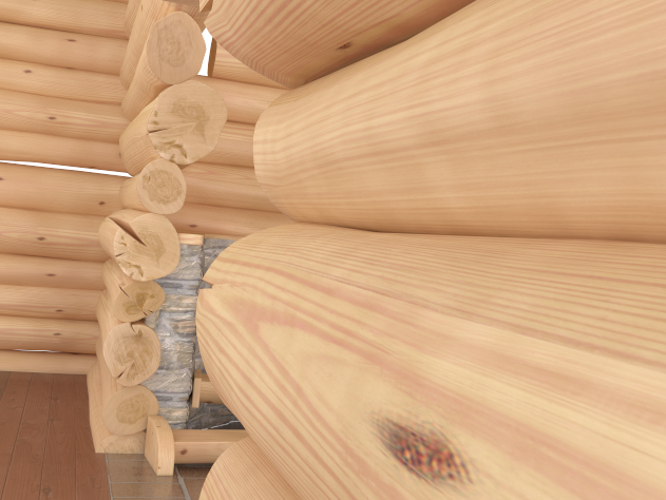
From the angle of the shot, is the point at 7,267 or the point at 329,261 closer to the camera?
the point at 329,261

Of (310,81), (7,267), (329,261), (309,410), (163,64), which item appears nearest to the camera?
(309,410)

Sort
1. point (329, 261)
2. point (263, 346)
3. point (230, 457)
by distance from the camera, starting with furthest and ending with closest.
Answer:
point (230, 457)
point (263, 346)
point (329, 261)

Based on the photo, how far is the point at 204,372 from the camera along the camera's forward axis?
7.20 metres

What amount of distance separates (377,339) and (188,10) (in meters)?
4.54

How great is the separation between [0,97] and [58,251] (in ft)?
5.02

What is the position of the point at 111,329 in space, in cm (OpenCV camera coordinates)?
(-145, 52, 619)

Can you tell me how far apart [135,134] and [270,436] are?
576cm

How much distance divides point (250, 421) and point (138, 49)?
602 centimetres

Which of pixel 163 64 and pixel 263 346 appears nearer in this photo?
pixel 263 346

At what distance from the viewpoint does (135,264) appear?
623 cm

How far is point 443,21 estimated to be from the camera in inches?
48.6

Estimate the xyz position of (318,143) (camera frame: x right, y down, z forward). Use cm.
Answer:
(-2, -18, 159)

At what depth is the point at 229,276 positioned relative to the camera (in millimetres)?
1756

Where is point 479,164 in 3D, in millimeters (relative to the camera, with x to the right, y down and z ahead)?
(161, -94, 1022)

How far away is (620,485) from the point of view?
49cm

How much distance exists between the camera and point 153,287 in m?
6.31

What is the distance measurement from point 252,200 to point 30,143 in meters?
2.67

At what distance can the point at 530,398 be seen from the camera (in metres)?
0.62

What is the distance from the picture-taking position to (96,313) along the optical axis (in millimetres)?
8925

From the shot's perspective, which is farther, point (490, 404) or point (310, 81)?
point (310, 81)

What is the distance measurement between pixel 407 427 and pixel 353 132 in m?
0.71

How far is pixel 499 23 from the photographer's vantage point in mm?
961
